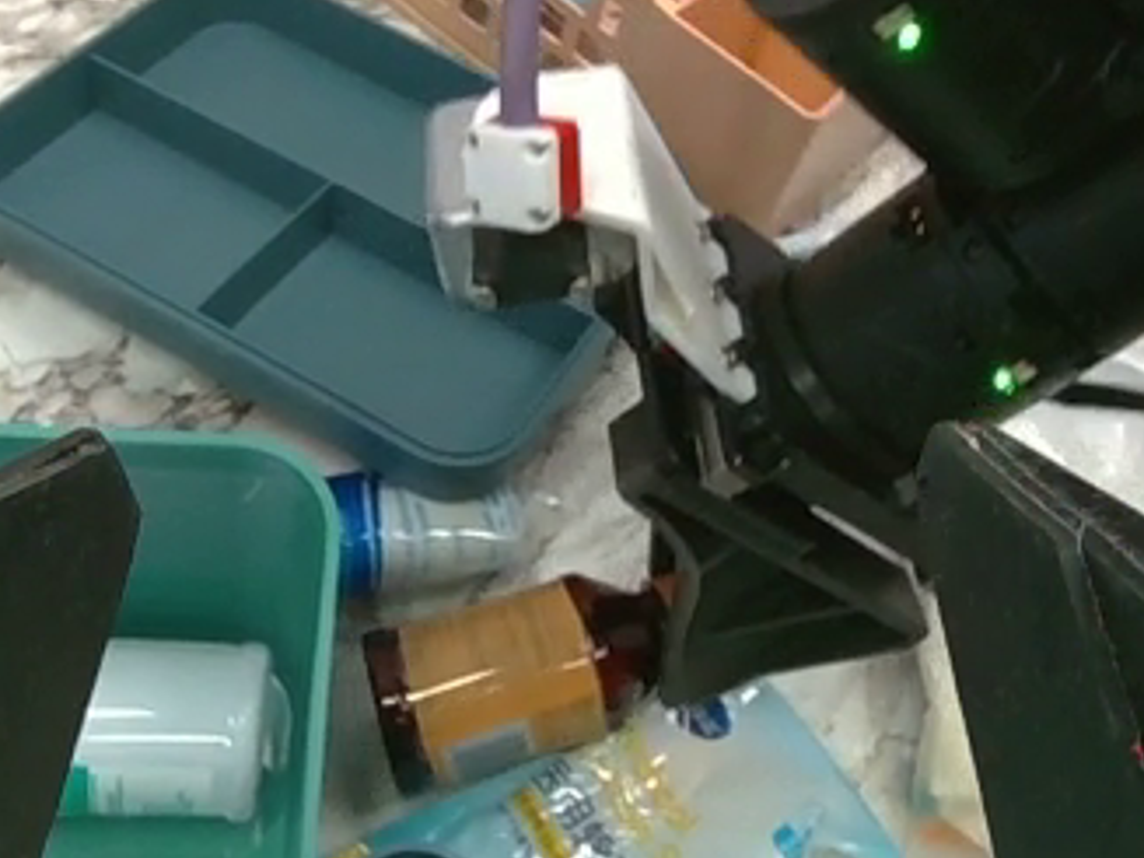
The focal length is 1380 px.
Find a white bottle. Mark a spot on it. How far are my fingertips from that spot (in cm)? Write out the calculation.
Where the fingertips would meet: at (523, 459), depth ≈ 14.9 cm
White bottle: at (176, 726), depth ≈ 34.2 cm
Ahead = object depth - fingertip depth = 34.2 - 14.9 = 19.3 cm
Right of the fingertips ≈ -9.6 cm
Down from the fingertips ≈ 9.1 cm
Straight-line distance = √(ahead² + right² + down²) = √(19.3² + (-9.6)² + 9.1²) = 23.4 cm
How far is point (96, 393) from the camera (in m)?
0.438
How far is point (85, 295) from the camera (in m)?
0.436
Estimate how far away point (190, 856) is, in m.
0.364
